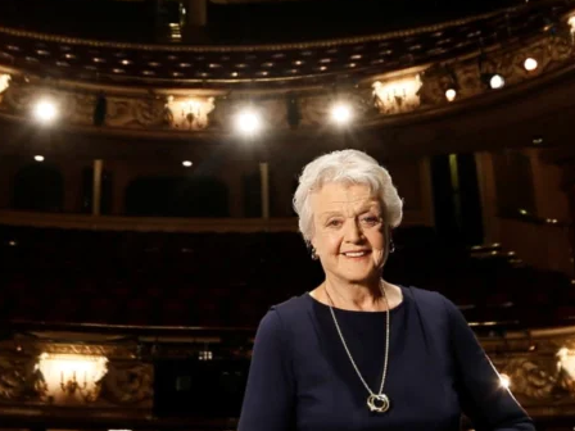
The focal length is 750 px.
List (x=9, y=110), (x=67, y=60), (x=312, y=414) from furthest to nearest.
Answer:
(x=67, y=60)
(x=9, y=110)
(x=312, y=414)

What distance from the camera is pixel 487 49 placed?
8.18 metres

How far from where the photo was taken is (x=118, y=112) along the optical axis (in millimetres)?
8665

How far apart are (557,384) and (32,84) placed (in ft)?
19.9

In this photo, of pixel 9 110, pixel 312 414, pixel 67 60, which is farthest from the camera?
pixel 67 60

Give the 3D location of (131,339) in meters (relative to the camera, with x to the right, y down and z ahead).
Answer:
(-1.27, 1.01, 6.10)

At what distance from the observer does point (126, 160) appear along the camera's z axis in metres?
10.6

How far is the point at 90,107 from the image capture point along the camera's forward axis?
8.54m

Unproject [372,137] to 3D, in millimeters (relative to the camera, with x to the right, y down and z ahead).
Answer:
(986, -907, 8894)

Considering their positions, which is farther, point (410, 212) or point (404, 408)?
point (410, 212)

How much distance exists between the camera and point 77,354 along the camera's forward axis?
6.04 m

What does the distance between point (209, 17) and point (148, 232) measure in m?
4.65

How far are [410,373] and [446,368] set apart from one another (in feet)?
0.17

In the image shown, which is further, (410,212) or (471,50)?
(410,212)

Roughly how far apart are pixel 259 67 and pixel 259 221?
2.15m

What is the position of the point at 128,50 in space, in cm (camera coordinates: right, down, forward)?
(-235, -245, 1097)

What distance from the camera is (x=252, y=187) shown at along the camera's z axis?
1101cm

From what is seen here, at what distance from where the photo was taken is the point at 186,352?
20.0ft

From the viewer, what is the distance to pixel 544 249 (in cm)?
1041

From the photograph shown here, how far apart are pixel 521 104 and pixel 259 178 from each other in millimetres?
4129

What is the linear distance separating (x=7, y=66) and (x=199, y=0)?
582 centimetres

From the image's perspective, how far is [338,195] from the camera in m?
1.03
